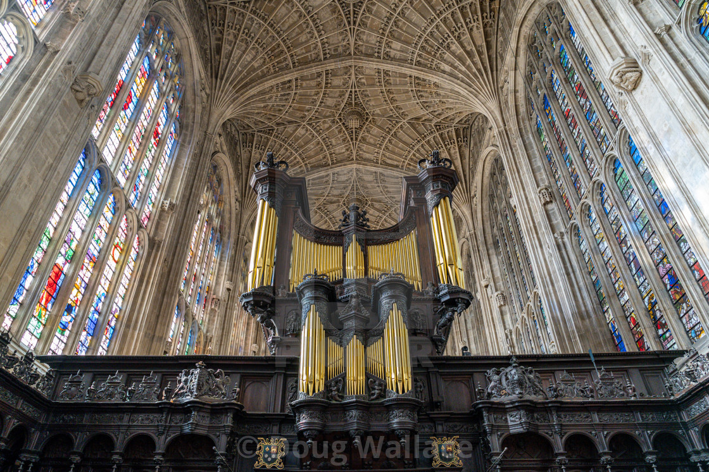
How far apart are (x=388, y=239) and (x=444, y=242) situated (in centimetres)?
154

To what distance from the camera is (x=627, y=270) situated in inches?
528

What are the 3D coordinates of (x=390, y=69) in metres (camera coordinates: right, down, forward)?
(1.77, -8.23, 24.03)

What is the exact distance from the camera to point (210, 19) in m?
21.2

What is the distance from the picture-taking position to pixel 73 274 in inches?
486

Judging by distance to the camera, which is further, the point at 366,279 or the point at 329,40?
the point at 329,40

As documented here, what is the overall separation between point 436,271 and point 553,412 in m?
4.37

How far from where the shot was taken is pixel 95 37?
37.8 ft

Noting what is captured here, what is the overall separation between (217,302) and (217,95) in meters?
10.0

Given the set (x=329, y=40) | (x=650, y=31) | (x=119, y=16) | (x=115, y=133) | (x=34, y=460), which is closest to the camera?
(x=34, y=460)

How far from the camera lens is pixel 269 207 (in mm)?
13578

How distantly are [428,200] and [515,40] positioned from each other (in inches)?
390

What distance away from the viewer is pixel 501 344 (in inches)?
916

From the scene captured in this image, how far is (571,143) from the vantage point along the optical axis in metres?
16.1

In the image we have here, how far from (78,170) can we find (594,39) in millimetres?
13392

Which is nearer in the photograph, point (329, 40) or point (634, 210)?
point (634, 210)

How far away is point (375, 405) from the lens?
8.38 m

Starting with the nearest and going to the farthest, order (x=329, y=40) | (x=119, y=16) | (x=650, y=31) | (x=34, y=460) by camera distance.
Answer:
1. (x=34, y=460)
2. (x=650, y=31)
3. (x=119, y=16)
4. (x=329, y=40)

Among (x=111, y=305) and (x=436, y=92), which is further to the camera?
(x=436, y=92)

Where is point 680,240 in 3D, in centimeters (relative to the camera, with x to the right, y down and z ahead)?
(736, 9, 1100)

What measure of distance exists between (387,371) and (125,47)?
411 inches

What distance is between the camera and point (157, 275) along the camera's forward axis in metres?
16.2

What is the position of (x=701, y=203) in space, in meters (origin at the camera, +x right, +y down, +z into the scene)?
(6.36, -0.60, 8.93)
